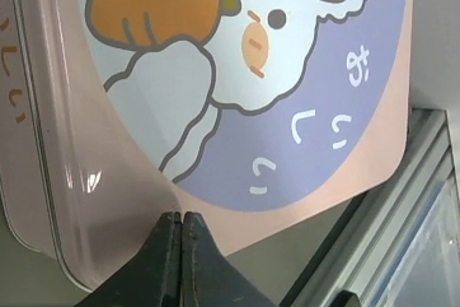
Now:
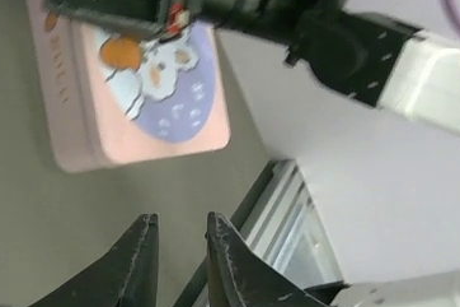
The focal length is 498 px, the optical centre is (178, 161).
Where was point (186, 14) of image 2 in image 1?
out of view
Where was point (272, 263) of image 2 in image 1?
[388, 281]
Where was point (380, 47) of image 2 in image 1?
moved
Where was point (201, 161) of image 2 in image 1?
hidden
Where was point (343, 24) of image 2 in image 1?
moved
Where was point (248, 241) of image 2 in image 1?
[359, 254]
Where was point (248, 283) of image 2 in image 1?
on the gripper
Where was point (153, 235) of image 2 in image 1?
on the gripper
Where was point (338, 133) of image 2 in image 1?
out of view
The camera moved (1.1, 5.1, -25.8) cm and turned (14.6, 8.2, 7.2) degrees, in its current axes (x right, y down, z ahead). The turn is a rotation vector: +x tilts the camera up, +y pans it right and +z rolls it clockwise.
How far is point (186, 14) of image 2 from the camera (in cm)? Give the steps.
In image 1: out of view, so can't triangulate
Depth by eye ≈ 35.2 cm
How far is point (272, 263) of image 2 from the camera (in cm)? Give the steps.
In image 1: (388, 281)
Lens distortion: small
Corrected for the turn = (388, 281) rotated by (-14.6, -8.2, -7.2) degrees = (345, 391)
Disparity in y = 391 − 263 = 128 px
Pixels from centre = 391 − 161 = 230 px
Depth = (focal length × move down − pixels from centre × move ahead) ÷ disparity = (498 × 5.1 − 230 × (-25.8)) ÷ 128 = (2539.8 − (-5934)) ÷ 128 = 8473.8 ÷ 128 = 66.2 cm
